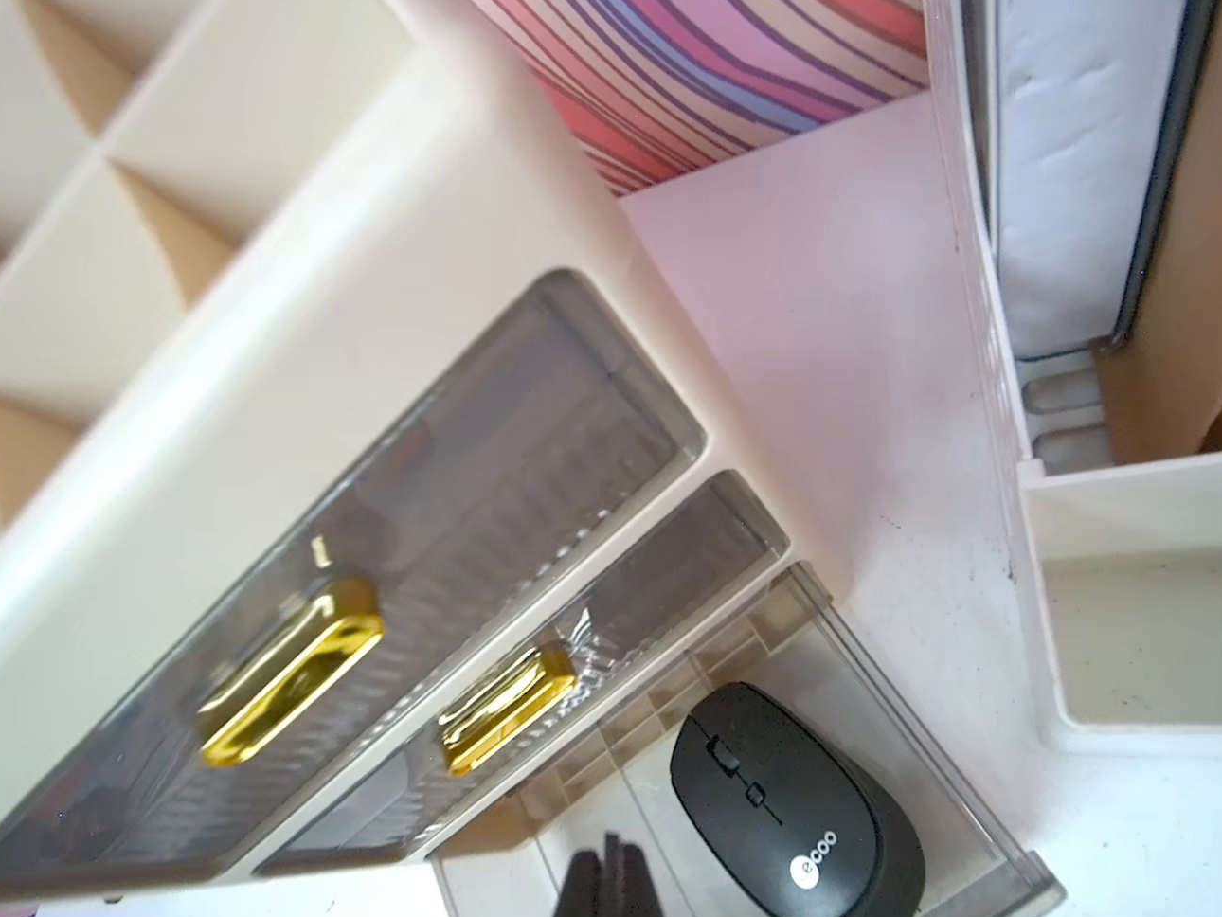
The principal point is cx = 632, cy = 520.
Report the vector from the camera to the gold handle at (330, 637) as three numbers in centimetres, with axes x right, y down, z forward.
[-5.9, 2.3, 13.3]
